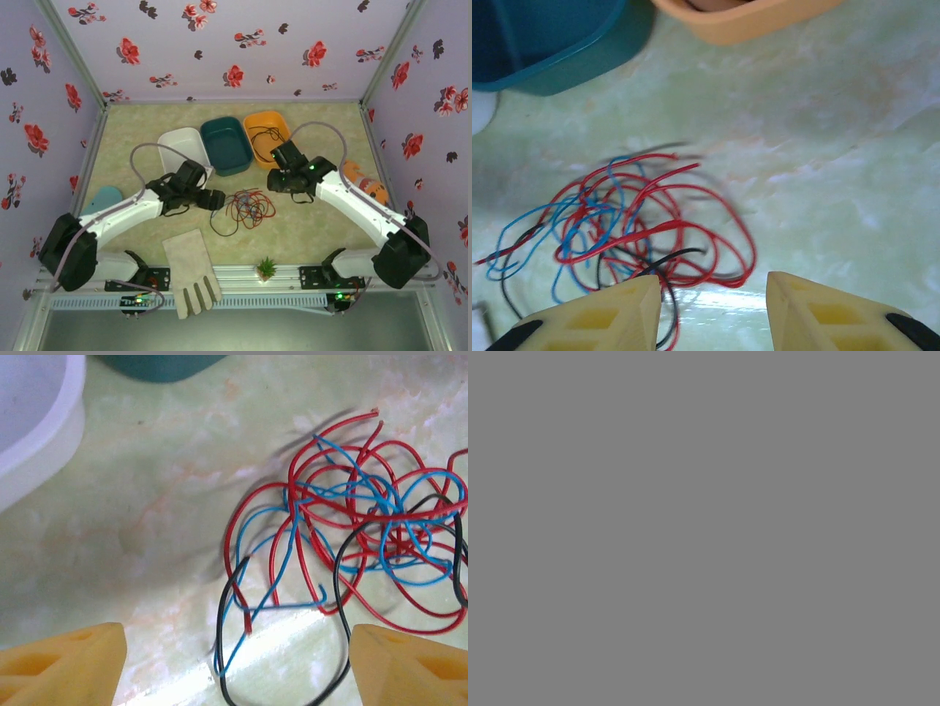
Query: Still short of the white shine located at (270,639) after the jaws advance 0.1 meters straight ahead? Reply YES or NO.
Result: NO
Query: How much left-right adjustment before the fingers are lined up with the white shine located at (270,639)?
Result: right 0.022 meters
